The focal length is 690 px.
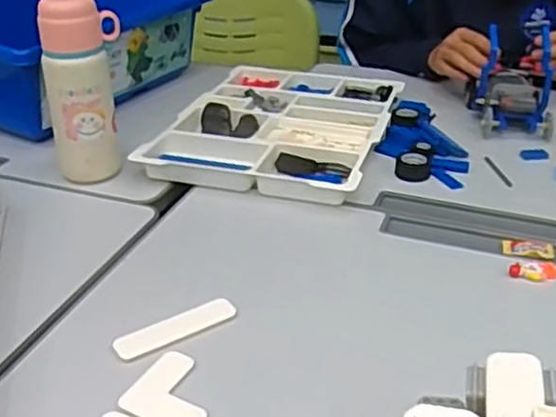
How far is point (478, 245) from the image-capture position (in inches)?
27.54

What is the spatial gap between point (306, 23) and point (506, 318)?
1.078 metres

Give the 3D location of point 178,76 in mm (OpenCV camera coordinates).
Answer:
(-166, -220, 1152)

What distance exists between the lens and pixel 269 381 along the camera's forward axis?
53.8 cm

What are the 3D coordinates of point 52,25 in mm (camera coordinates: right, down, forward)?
(-242, -197, 744)

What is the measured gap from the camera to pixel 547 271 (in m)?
0.641

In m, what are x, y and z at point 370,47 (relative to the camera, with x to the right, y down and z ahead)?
(0.170, -0.295, 1.264)

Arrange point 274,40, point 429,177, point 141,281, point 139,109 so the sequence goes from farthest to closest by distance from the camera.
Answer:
point 274,40, point 139,109, point 429,177, point 141,281

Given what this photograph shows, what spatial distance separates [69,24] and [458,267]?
0.482 metres

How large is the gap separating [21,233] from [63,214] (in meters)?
0.046

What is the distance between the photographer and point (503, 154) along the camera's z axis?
2.901 ft

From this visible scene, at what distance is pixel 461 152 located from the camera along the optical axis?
875 millimetres

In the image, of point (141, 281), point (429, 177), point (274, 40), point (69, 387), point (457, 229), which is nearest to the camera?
point (69, 387)

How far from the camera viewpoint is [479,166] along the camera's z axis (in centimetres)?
85.2

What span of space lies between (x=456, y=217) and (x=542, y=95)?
0.307 metres

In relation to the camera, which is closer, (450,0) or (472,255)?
(472,255)

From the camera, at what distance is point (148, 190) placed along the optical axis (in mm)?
819

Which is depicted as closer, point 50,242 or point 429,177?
point 50,242

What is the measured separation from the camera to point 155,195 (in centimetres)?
81.0

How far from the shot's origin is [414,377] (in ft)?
1.818

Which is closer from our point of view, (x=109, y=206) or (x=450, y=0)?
(x=109, y=206)

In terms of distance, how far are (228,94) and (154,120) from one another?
119 mm

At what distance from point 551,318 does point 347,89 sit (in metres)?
0.532
